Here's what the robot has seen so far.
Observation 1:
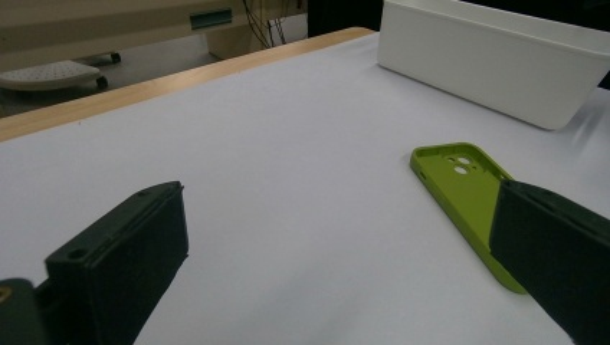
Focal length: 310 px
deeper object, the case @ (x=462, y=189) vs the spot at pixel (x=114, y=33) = The spot at pixel (x=114, y=33).
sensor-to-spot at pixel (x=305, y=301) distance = 19.7 cm.
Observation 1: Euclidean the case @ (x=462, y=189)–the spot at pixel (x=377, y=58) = 27.9 cm.
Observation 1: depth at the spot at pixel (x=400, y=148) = 32.7 cm.
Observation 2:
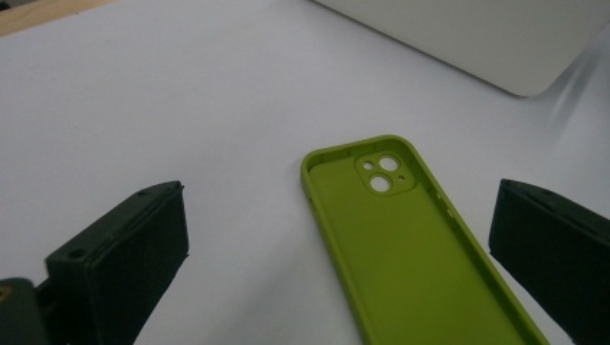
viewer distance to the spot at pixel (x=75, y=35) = 27.3 cm.
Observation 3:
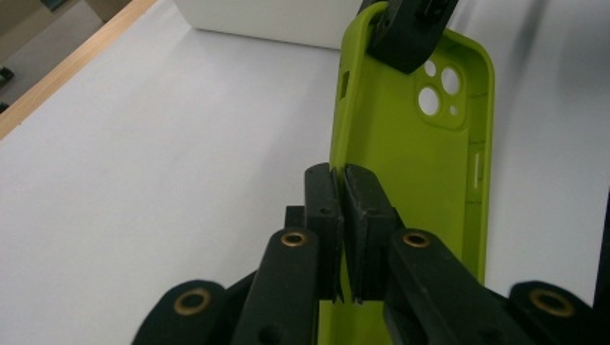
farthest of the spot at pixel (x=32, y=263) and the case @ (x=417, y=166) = The spot at pixel (x=32, y=263).
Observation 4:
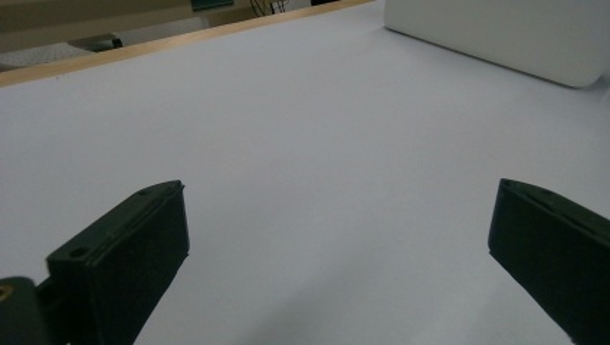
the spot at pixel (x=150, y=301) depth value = 7.6 cm.
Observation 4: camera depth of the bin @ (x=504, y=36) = 34.8 cm.
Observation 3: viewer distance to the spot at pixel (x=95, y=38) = 44.8 cm.
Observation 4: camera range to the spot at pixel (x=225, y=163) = 22.1 cm.
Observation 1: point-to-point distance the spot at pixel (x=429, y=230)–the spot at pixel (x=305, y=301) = 11.4 cm.
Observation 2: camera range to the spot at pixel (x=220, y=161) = 20.1 cm.
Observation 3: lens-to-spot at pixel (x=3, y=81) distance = 163.7 cm.
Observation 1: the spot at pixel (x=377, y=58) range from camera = 48.1 cm.
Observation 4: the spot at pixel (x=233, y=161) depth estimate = 22.2 cm.
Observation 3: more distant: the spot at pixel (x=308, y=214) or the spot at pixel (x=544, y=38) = The spot at pixel (x=544, y=38).
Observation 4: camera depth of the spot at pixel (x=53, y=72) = 35.6 cm.
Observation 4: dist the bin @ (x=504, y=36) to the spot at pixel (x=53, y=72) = 51.4 cm.
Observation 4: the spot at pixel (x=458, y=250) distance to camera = 17.4 cm.
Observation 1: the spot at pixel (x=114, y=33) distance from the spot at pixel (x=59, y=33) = 17.6 cm.
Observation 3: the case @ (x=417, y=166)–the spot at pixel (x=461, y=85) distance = 5.3 cm.
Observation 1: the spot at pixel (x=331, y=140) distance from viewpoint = 33.3 cm.
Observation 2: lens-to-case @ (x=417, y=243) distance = 17.3 cm.
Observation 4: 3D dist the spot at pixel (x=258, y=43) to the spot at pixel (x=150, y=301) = 37.3 cm.
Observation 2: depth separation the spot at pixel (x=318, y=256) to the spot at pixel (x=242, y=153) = 3.8 cm.
